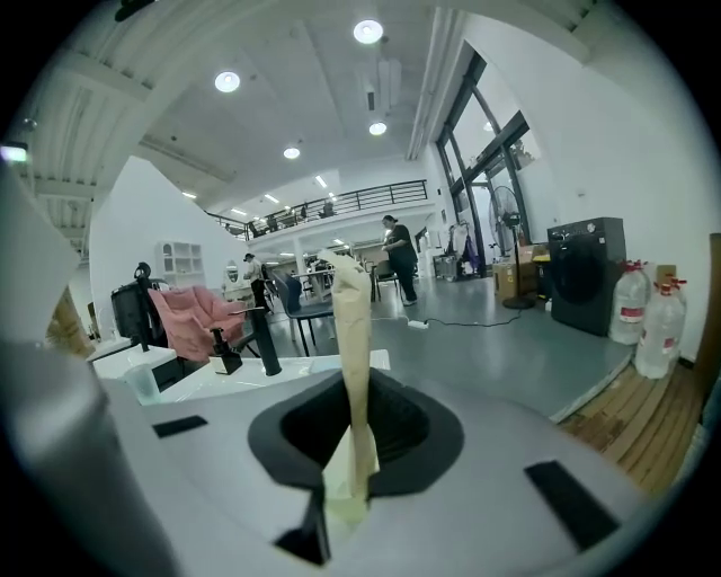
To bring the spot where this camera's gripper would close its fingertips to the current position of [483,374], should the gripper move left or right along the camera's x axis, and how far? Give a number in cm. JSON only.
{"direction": "right", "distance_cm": 71.3}

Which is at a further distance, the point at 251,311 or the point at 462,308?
the point at 462,308

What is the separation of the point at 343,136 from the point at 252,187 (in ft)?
14.491

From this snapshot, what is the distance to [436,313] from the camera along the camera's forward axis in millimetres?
1957

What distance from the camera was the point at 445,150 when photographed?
4061 mm

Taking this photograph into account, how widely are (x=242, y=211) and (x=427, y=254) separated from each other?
9077 mm

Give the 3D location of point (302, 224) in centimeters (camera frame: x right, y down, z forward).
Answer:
(-213.5, -223.6, 584.7)

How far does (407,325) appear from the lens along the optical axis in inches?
70.85

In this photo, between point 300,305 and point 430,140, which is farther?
point 430,140

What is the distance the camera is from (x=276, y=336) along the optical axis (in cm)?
211.6

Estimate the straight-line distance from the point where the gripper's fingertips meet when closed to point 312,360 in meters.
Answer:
0.368

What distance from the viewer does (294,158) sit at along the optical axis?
524.2cm

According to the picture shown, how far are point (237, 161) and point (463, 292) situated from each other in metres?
8.022

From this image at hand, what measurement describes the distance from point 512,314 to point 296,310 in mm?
2123

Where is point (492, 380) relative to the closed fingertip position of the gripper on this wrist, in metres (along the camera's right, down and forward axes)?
(0.727, 0.463, 0.611)

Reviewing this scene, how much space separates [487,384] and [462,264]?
12.320 ft

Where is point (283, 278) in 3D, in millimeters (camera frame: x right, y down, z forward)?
(-650, -58, 1352)

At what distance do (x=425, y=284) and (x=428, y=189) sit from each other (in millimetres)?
3580

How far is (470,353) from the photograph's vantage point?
102.8 centimetres

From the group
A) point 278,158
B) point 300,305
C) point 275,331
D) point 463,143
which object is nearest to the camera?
point 300,305

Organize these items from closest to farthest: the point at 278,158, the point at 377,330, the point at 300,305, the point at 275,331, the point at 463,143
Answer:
the point at 300,305 → the point at 377,330 → the point at 275,331 → the point at 463,143 → the point at 278,158

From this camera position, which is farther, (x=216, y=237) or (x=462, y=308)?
(x=216, y=237)

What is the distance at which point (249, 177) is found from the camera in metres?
5.525

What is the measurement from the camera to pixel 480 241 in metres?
3.518

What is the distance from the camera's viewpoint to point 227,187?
5.612 meters

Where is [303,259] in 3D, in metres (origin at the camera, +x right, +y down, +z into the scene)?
(-2.180, -0.994, 6.251)

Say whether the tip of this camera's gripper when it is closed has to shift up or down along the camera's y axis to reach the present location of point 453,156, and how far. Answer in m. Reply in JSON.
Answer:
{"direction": "up", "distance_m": 3.735}
